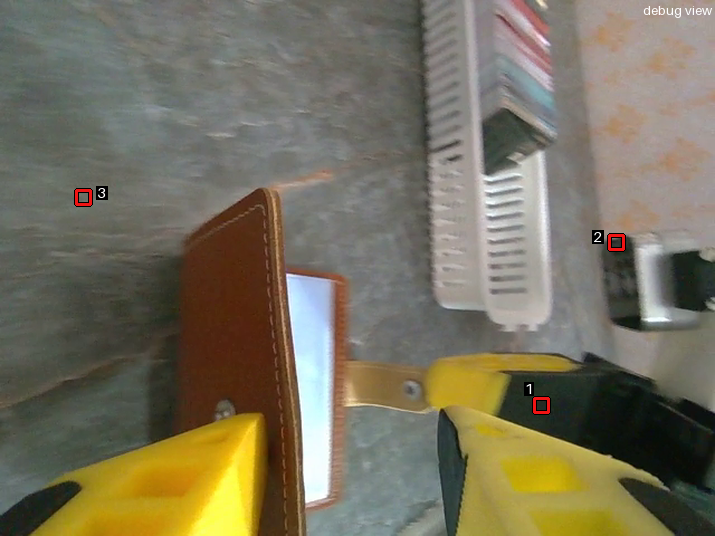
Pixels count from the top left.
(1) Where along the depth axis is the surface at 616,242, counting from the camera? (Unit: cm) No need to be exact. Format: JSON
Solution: {"estimate_cm": 19}
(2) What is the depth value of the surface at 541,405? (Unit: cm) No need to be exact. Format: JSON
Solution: {"estimate_cm": 17}
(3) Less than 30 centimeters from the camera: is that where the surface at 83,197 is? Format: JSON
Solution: {"estimate": true}
